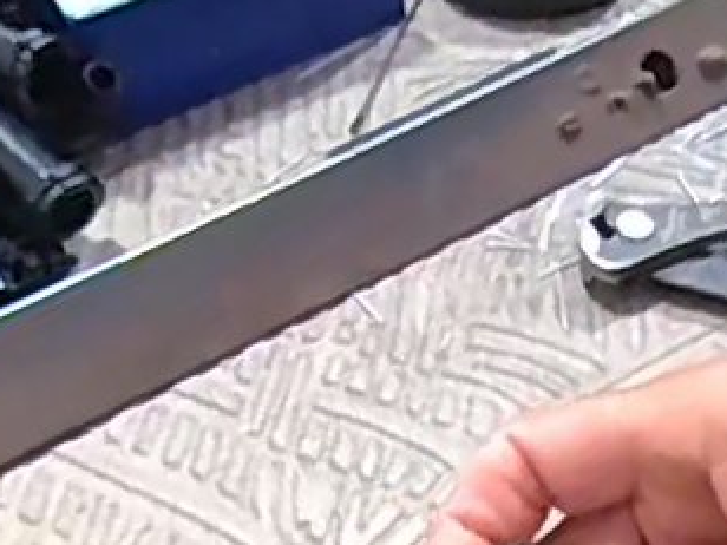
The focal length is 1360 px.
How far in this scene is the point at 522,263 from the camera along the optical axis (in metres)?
0.388

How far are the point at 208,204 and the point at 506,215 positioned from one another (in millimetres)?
90

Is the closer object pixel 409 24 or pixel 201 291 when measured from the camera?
pixel 201 291

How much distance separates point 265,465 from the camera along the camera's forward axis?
0.352 meters

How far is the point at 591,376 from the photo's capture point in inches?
14.14

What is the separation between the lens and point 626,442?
236 millimetres

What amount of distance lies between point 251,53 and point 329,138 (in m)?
0.045

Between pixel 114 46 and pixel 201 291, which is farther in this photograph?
pixel 114 46

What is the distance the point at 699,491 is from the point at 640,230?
0.150 meters

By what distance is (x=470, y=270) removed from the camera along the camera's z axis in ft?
1.277

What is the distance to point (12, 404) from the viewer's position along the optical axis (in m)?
0.362

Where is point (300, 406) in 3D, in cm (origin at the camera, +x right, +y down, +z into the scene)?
(-1.6, 3.6, 36.4)

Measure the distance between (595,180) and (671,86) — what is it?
42mm

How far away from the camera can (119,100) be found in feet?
1.441

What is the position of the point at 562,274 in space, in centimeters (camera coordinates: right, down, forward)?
(5.7, 0.1, 38.3)

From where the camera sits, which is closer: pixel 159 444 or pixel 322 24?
pixel 159 444

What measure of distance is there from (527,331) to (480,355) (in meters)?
0.015

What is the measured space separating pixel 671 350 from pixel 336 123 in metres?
0.134

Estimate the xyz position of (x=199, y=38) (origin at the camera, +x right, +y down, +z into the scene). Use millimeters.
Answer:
(-52, -75, 446)

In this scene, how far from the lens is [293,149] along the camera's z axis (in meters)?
0.427

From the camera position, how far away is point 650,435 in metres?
0.233
